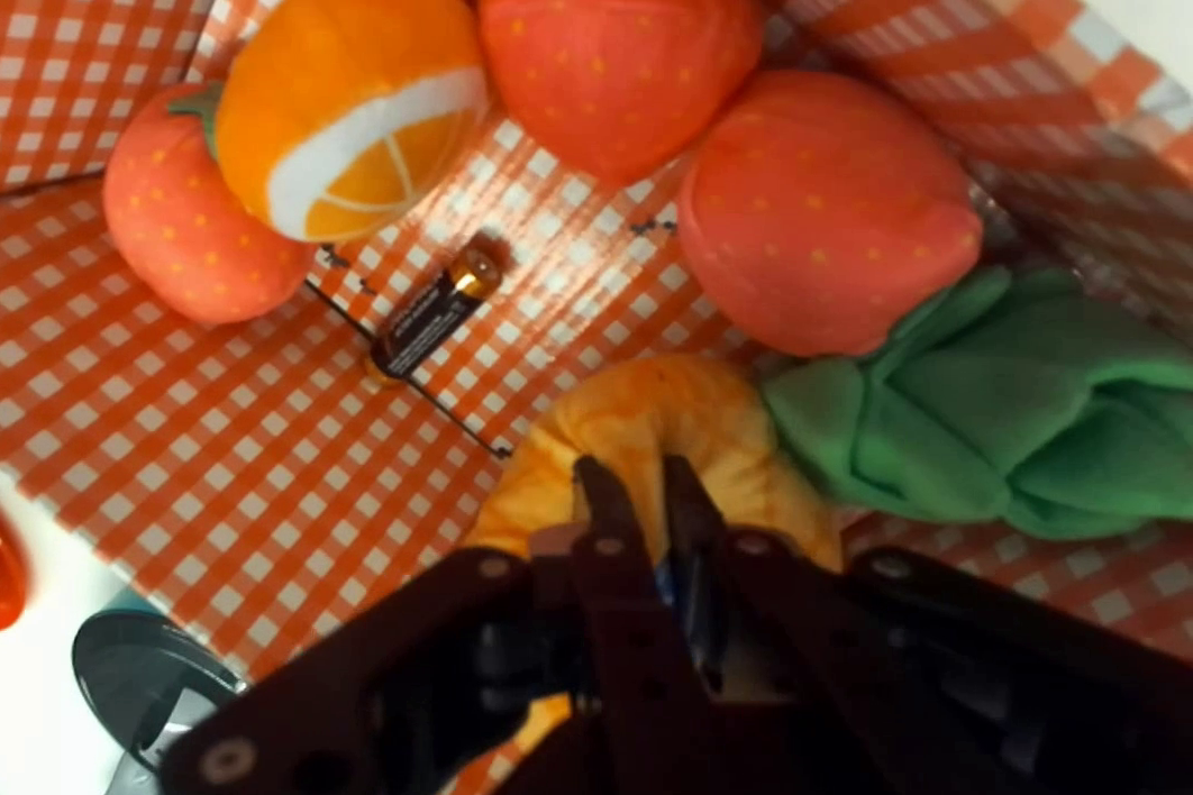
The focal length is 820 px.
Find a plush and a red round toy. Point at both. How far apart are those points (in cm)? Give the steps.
Plush: pixel (830, 231), depth ≈ 15.2 cm
Red round toy: pixel (621, 71), depth ≈ 15.4 cm
Gap in the image plane ≈ 4.9 cm
Depth gap = 15.4 - 15.2 = 0.2 cm
Distance = sqrt(gap in the image plane^2 + depth gap^2) = sqrt(4.9^2 + 0.2^2) = 4.9 cm
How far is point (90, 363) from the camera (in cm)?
20.1
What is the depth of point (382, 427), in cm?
23.3
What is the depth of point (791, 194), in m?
0.154
